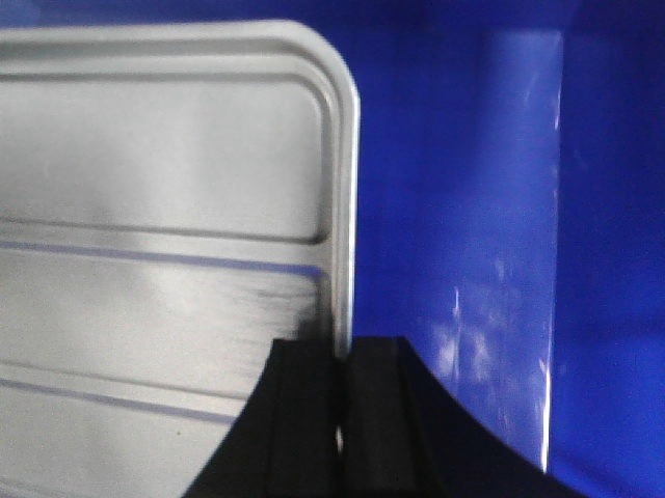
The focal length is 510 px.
Camera-to-pixel [536, 91] range?
Options: 35.8 cm | 73.3 cm
35.8 cm
What's the z-distance of pixel [145, 253] from the camera?
Options: 107.7 cm | 14.5 cm | 28.3 cm | 55.3 cm
14.5 cm
For this image, determine the depth of the silver tray at [166, 206].
Options: 30.5 cm | 138.8 cm | 65.0 cm | 14.3 cm
14.3 cm
Pixel [27, 66] — depth?
Options: 14.9 cm | 27.7 cm | 51.6 cm
14.9 cm
From this vantage point, how far off is pixel [400, 476]?
Options: 7.6 cm | 4.6 cm | 2.8 cm | 1.7 cm
7.6 cm
